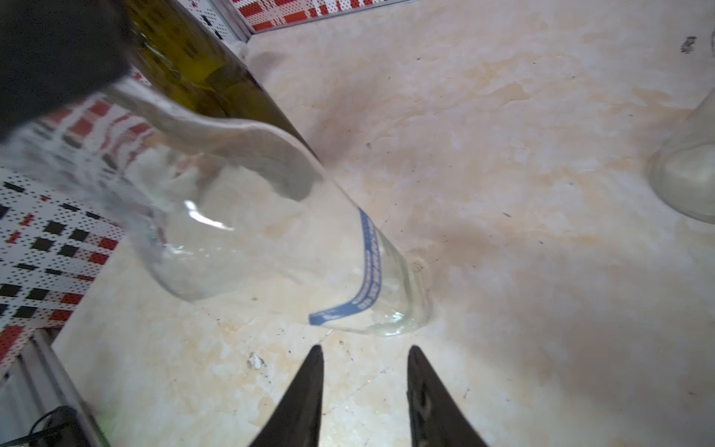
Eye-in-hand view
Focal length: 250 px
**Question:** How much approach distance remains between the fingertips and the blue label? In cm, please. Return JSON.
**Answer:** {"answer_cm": 2.9}

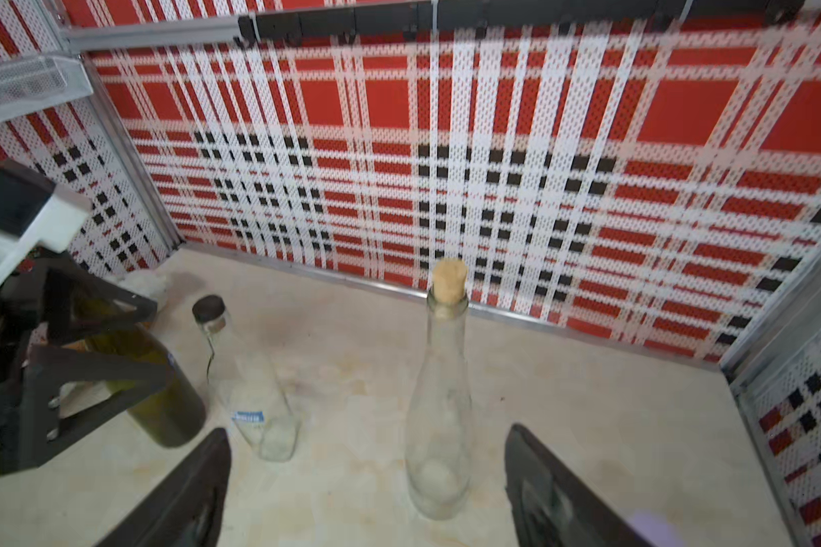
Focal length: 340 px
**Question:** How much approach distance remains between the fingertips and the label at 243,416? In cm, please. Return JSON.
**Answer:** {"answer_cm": 21.5}

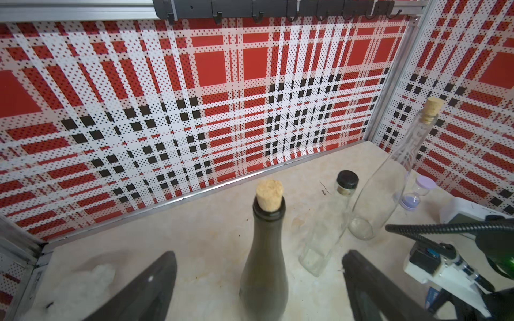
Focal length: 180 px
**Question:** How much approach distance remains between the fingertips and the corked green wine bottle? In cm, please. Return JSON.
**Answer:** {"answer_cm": 6.0}

